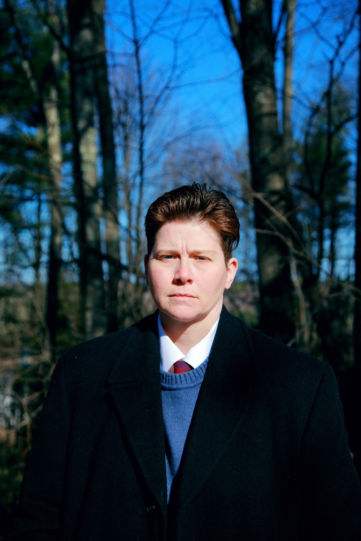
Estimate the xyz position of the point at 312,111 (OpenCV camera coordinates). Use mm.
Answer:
(1207, -1454, 3920)

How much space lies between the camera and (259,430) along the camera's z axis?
1580 millimetres

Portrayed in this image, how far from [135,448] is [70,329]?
426 cm

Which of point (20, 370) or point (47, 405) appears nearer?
point (47, 405)

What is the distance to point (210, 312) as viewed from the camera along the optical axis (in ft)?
5.66

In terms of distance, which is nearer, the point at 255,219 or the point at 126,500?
the point at 126,500

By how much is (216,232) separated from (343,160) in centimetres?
1390

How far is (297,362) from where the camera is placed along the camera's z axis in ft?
5.57

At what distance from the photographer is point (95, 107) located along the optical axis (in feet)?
19.3

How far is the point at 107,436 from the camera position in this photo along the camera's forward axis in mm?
1622

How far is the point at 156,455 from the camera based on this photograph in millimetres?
1534

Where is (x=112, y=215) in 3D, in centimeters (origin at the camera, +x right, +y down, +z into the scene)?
(-75, -60, 468)

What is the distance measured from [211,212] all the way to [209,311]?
389 millimetres

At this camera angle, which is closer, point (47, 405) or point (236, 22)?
point (47, 405)

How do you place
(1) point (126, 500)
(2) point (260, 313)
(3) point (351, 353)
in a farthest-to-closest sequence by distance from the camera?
(3) point (351, 353)
(2) point (260, 313)
(1) point (126, 500)

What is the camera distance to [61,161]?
1003 centimetres

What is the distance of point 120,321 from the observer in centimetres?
463

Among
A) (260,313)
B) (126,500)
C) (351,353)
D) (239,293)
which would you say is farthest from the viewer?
(239,293)

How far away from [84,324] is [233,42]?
3191 mm

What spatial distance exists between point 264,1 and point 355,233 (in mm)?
2304

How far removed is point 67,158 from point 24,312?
5.97 m

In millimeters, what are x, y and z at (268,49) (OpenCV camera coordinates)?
(802, -2026, 3938)

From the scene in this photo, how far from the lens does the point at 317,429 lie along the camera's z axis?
1.58 m
